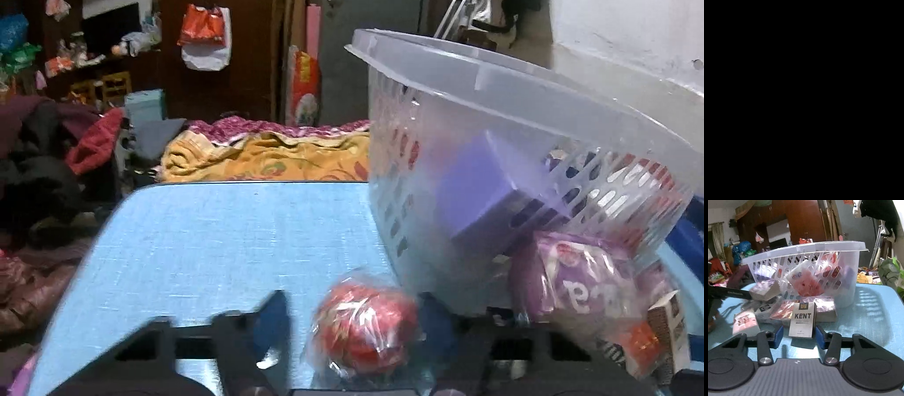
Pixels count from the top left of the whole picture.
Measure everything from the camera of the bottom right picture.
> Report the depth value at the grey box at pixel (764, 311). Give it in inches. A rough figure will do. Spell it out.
Eight inches.
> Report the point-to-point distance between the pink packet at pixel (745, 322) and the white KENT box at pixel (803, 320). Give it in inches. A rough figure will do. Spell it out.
Four inches.
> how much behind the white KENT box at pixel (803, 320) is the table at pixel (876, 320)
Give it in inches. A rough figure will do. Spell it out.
One inch.
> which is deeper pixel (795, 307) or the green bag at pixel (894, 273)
The green bag at pixel (894, 273).
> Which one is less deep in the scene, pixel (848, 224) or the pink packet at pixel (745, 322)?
The pink packet at pixel (745, 322).
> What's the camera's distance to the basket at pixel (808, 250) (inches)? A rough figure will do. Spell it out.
Seven inches.
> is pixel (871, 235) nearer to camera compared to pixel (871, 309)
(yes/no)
No.
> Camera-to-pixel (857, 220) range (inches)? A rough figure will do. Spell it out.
Seventy-one inches.
